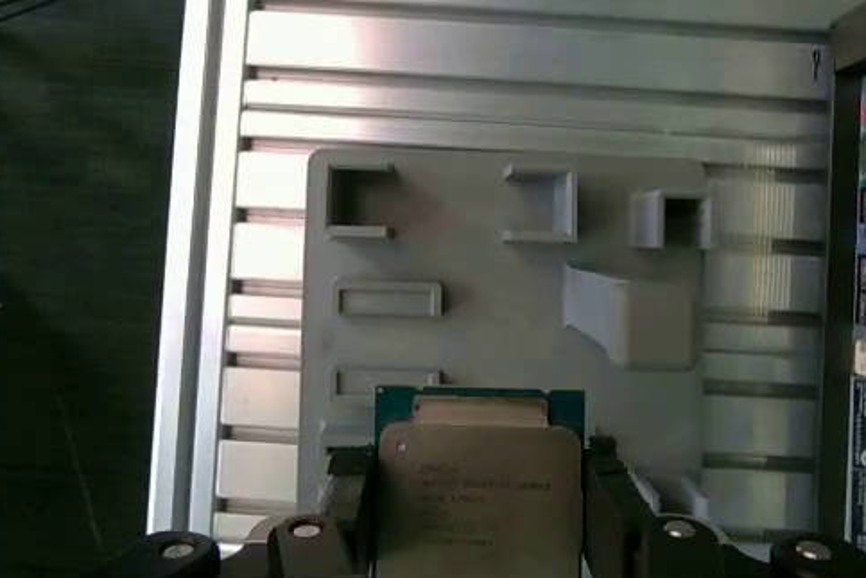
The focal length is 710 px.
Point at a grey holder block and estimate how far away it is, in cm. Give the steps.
Pixel: (639, 320)
Endpoints: (620, 365), (635, 281)
Size in pixels = √((635 - 620)² + (365 - 281)²) = 85 px
Real size ≈ 3.0 cm
Depth = focal length × real size / size in pixels = 710 × 3.0 / 85 = 25.1 cm
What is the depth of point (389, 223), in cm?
38.9
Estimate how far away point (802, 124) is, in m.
0.398
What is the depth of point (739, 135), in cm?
39.9
